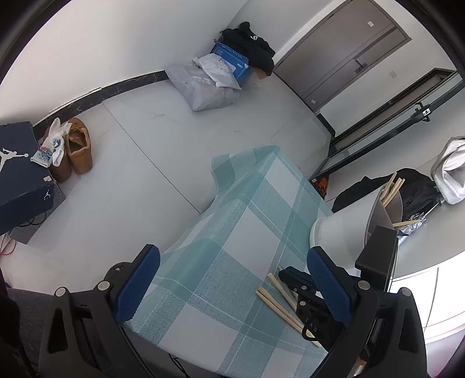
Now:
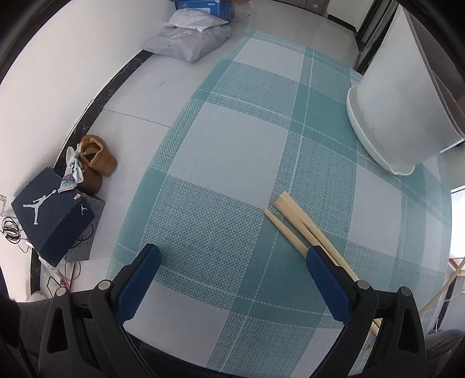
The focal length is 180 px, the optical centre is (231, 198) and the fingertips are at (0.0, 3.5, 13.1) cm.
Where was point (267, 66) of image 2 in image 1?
[280, 189]
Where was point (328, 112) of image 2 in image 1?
[300, 232]
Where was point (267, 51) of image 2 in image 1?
[282, 174]
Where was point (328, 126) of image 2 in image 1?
[298, 241]
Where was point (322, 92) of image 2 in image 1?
[301, 217]
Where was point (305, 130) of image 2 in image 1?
[287, 242]
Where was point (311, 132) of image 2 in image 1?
[289, 244]
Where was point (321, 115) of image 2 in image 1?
[296, 233]
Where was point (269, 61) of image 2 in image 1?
[282, 185]
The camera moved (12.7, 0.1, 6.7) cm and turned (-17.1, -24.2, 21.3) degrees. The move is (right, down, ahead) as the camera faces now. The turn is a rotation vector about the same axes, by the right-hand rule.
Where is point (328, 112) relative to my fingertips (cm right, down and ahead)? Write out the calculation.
In image 1: (300, 232)
Lens distortion: too large to triangulate
Estimated depth ≈ 14.4 cm
Right of the camera ≈ 9.5 cm
Down from the camera ≈ -8.5 cm
From the fingertips = (right, down, depth) − fingertips = (9.5, -8.5, 14.4) − (0.0, 3.5, 13.1) = (9.5, -12.0, 1.3) cm
Between the fingers? no
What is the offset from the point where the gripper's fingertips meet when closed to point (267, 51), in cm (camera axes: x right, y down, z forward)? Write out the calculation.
In image 1: (282, 174)
Lens distortion: too large to triangulate
Estimated depth ≈ 16.1 cm
Right of the camera ≈ 4.3 cm
Down from the camera ≈ -18.0 cm
From the fingertips = (right, down, depth) − fingertips = (4.3, -18.0, 16.1) − (0.0, 3.5, 13.1) = (4.3, -21.5, 3.0) cm
Between the fingers? no
